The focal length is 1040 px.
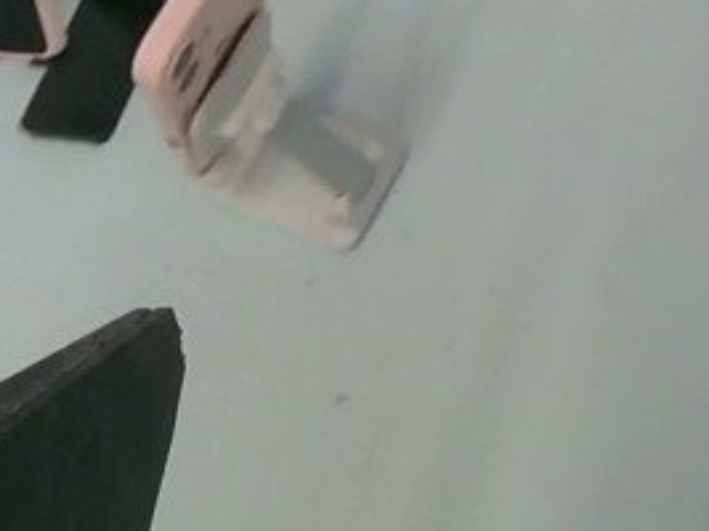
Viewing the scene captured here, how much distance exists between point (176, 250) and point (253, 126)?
13.1 centimetres

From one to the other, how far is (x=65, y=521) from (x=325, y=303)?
1.334ft

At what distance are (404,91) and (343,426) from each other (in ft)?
0.60

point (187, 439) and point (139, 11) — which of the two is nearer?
point (187, 439)

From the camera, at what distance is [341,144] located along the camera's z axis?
500 mm

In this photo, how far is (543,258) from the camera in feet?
1.57

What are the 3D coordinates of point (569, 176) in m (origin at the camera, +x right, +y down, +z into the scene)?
(0.103, -0.043, 0.489)

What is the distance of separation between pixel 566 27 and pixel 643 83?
5.7 cm

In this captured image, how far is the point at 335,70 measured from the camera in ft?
1.91

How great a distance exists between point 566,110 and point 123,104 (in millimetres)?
278

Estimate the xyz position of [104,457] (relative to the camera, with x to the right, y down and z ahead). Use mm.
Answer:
(-29, 22, 126)

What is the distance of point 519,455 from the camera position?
1.462ft

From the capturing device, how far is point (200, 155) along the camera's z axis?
467 millimetres

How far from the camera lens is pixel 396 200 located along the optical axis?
1.733 ft

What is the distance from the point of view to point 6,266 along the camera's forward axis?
63.1 cm

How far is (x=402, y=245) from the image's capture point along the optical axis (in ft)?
1.69

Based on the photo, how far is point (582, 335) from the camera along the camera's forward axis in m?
0.45

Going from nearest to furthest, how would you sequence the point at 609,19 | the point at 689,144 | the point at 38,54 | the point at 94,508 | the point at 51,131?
the point at 94,508, the point at 689,144, the point at 609,19, the point at 38,54, the point at 51,131

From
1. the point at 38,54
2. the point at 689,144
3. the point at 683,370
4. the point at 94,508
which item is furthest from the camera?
the point at 38,54

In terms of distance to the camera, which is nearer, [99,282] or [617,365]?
[617,365]

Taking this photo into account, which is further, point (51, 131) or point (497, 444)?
point (51, 131)

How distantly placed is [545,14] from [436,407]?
0.704ft

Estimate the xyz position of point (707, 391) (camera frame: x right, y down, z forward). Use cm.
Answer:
(14.6, 5.2, 41.9)
